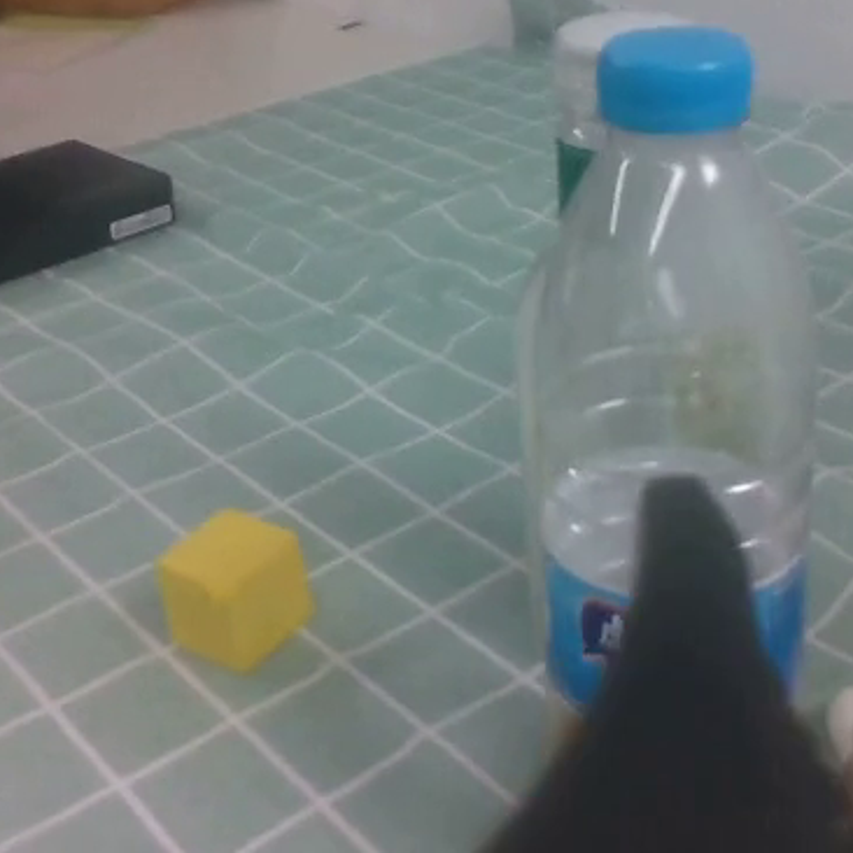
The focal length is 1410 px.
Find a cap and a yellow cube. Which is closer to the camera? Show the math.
Cap: pixel (665, 82), depth ~ 27.1 cm
Yellow cube: pixel (234, 590), depth ~ 41.7 cm
Compare the depths: 27.1 < 41.7
Closer to the camera: cap
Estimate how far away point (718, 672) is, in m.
0.088
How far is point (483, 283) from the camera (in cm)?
68.5
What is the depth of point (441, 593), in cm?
46.1
